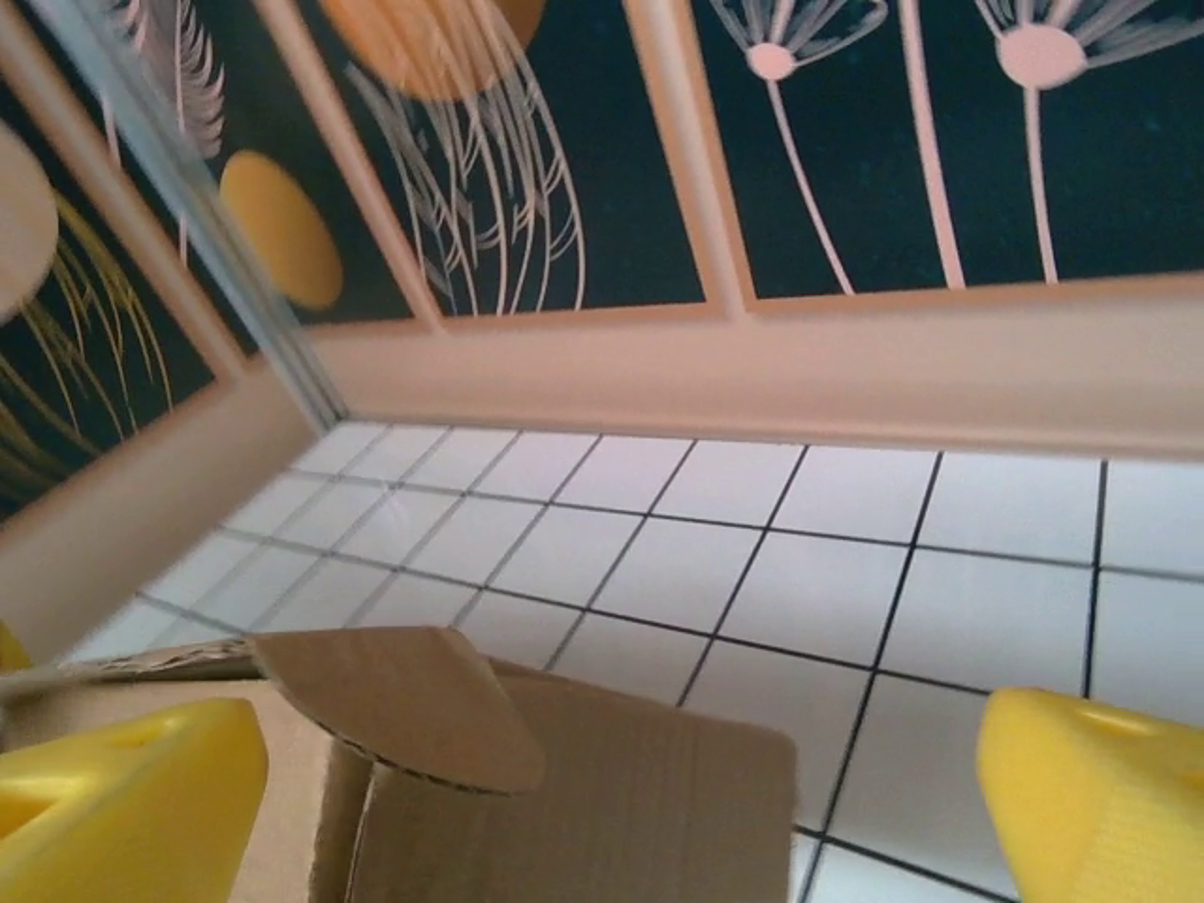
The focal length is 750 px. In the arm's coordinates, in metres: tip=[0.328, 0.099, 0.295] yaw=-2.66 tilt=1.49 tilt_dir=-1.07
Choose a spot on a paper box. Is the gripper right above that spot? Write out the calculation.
Paper box: at (642, 789)
Spot straight below the gripper: below the image
Gap right in the image ≈ -0.018 m
Gap up in the image ≈ 0.051 m
Image right, in the arm's axes = (cos(yaw), sin(yaw)) = (cos(-2.66), sin(-2.66)) = (-0.886, -0.463)
Image up, in the arm's axes = (-sin(yaw), cos(yaw)) = (0.463, -0.886)
Move = gap right × image right + gap up × image up = -0.018 × (-0.886, -0.463) + 0.051 × (0.463, -0.886) = (0.040, -0.037) m
Target = tip + move = (0.328, 0.099) + (0.040, -0.037) = (0.368, 0.062) m
Distance to move = √(0.040² + (-0.037)²) = 0.054 m
Lined up (within 0.02 m)? 0.054 ≥ 0.02, so no
